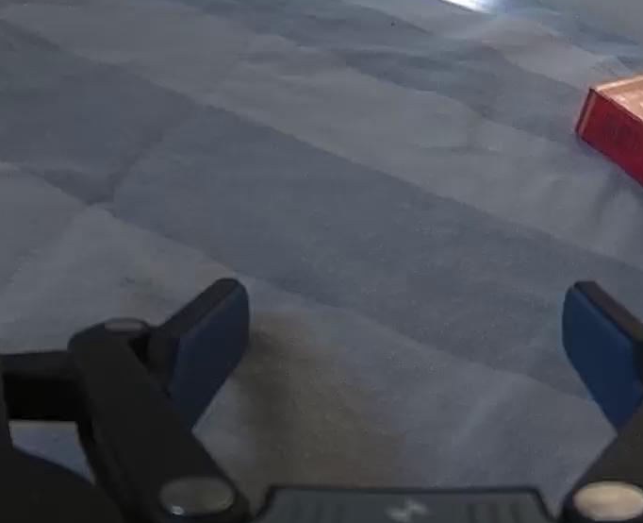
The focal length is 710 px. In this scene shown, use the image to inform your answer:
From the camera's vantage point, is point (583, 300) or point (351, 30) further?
point (351, 30)

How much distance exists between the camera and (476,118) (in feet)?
0.856

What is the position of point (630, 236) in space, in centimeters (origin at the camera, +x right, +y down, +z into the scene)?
(10.6, -0.6, 22.7)

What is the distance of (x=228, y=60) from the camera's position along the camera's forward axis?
0.248 meters

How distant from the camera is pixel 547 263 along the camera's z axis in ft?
0.679

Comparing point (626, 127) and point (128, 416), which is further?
point (626, 127)

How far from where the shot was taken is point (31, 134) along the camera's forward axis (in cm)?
19.5

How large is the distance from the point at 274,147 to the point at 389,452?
107 millimetres

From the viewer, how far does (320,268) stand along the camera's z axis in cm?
18.6

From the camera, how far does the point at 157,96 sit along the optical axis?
22.3 cm

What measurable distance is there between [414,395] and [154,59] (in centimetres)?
14.9

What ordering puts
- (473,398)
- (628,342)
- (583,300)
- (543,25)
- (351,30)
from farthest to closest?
(543,25)
(351,30)
(473,398)
(583,300)
(628,342)

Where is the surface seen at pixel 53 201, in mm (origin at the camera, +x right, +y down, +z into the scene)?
(-72, -14, 179)

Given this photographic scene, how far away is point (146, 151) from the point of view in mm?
202

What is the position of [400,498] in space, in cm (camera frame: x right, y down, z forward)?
(0.7, 2.3, 6.6)

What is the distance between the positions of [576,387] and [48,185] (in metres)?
0.150

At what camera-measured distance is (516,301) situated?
0.193m

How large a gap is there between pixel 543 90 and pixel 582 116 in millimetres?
31

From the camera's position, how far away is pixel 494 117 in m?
0.264

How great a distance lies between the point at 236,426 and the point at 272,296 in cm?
3.9

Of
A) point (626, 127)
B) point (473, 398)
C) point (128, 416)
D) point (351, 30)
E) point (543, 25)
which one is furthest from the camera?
point (543, 25)

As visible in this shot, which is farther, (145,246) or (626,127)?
(626,127)

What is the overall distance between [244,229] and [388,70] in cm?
11.6
